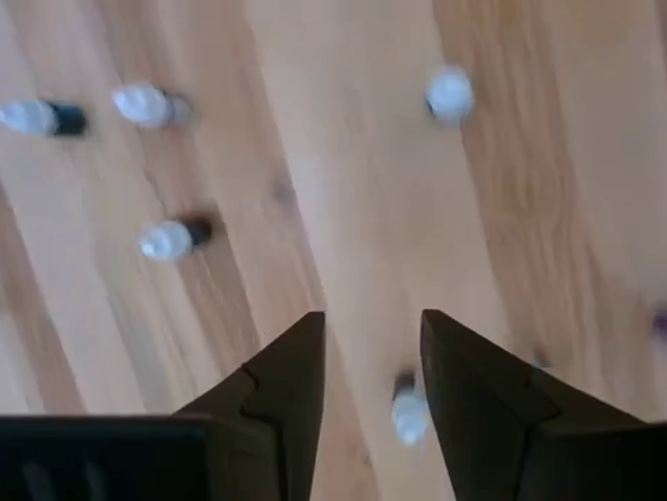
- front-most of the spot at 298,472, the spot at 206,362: spot at 298,472
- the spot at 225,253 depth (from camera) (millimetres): 248
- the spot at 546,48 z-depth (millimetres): 203
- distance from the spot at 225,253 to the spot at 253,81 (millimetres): 92
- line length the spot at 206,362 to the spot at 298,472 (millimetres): 202
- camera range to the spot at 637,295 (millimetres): 215
